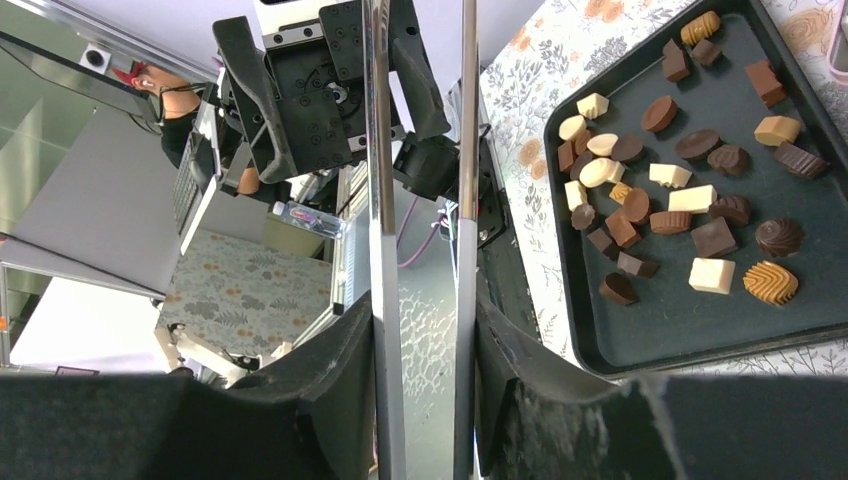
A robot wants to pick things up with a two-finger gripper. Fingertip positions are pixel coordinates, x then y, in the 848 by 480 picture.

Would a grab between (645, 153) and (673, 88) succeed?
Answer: No

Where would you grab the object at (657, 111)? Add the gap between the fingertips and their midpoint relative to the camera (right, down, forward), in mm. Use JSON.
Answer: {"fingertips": [[639, 130], [687, 99]], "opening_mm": 52, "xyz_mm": [240, -133, 440]}

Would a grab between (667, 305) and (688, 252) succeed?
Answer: No

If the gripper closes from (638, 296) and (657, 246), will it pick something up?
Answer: Yes

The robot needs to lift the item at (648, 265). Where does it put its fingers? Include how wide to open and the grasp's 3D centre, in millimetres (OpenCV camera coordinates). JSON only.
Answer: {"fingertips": [[635, 289], [648, 250]], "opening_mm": 38, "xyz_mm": [200, 24, 404]}

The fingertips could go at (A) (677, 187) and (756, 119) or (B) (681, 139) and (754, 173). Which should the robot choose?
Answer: B

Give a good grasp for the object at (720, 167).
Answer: [[700, 173], [726, 129]]

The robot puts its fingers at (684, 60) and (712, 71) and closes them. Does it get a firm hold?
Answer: No

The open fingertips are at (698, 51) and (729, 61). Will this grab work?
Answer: Yes

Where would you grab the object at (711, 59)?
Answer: [[702, 73], [728, 46]]

